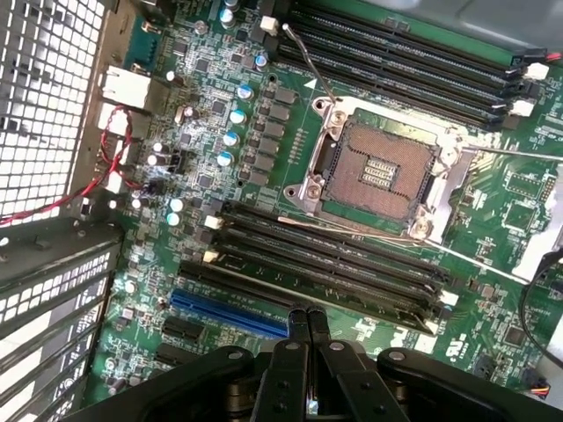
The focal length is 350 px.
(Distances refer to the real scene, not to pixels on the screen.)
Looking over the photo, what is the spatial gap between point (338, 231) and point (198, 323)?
11.3 centimetres

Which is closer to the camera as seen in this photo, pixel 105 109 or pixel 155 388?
pixel 155 388

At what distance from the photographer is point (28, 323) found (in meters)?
0.157

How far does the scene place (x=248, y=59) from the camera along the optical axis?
20.6 cm

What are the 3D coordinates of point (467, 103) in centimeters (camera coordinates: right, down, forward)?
(11.0, -6.6, 20.2)

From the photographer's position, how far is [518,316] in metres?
0.221

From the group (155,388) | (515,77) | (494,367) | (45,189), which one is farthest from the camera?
(494,367)

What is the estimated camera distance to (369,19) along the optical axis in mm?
200

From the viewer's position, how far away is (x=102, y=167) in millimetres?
206

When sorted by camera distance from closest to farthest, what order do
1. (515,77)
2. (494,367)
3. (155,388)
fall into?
(155,388) < (515,77) < (494,367)

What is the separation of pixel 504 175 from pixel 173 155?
0.202 metres

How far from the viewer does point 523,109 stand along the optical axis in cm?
18.8

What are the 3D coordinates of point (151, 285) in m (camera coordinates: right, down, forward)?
(-0.087, 0.047, 0.231)

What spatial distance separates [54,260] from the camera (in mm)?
166

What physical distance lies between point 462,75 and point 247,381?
20.2 cm

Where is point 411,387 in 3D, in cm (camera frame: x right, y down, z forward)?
(3.6, 4.7, 9.4)

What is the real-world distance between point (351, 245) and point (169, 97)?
145 mm

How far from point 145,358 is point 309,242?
0.459 ft

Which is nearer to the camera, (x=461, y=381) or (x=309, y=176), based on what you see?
(x=461, y=381)

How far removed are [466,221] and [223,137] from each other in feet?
0.521

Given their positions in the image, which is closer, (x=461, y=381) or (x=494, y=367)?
(x=461, y=381)

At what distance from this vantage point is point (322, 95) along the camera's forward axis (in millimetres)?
209

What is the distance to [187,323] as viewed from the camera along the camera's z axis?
0.763ft
